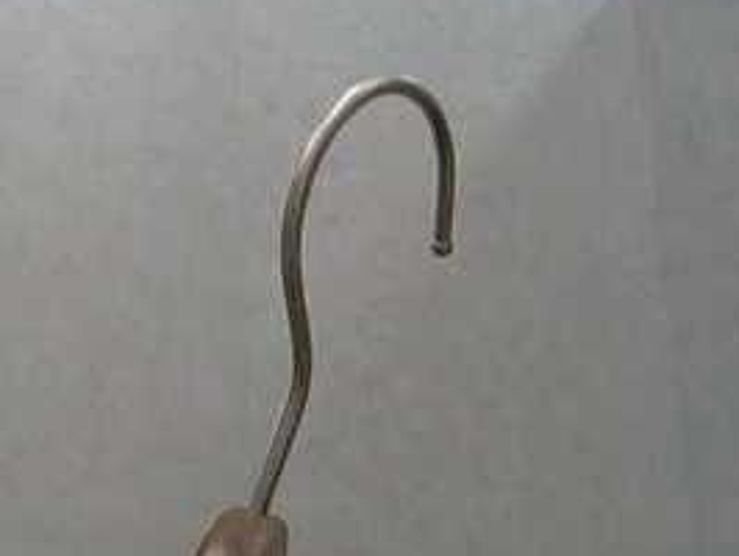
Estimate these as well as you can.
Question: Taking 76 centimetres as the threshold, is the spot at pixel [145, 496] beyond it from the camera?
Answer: yes

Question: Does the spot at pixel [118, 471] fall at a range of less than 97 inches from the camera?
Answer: yes

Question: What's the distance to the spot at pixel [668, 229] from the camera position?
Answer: 167.8 centimetres

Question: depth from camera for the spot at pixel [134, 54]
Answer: 157.9 centimetres

